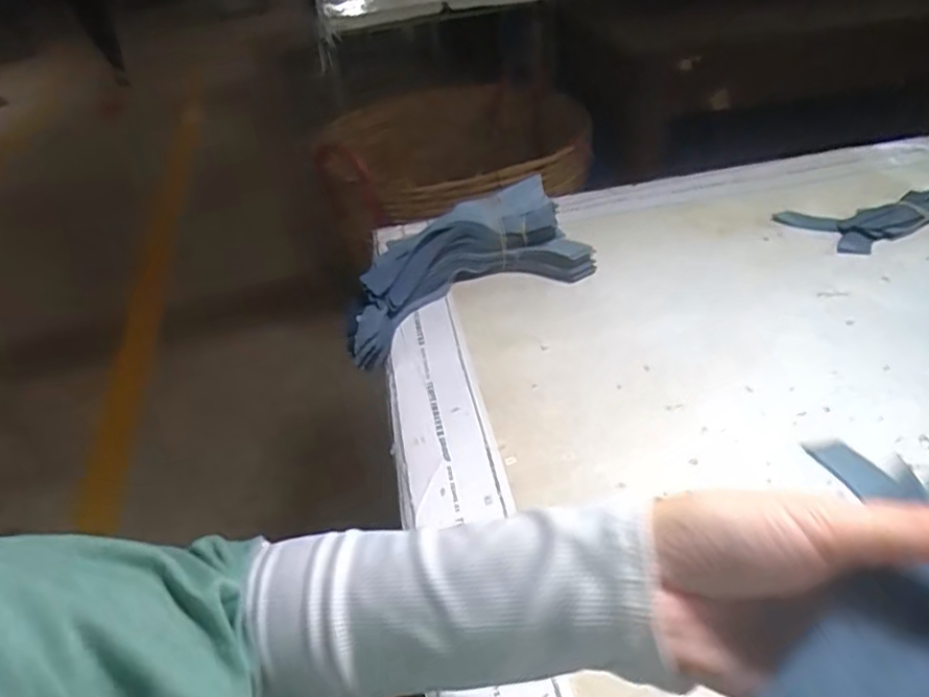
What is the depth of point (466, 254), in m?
0.582
